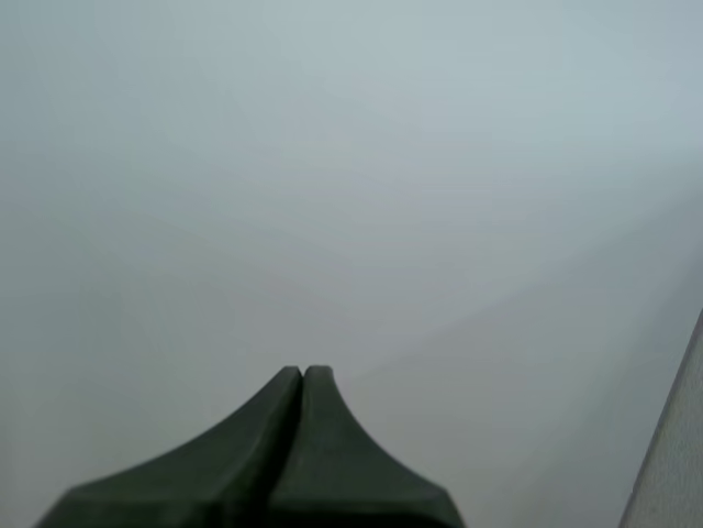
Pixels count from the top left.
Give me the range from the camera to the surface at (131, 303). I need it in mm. 379 millimetres
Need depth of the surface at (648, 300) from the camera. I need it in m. 0.417 metres
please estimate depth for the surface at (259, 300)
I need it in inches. 15.3 inches
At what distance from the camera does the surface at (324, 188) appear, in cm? 35.9 centimetres
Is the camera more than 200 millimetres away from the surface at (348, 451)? No
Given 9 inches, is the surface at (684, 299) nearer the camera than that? No
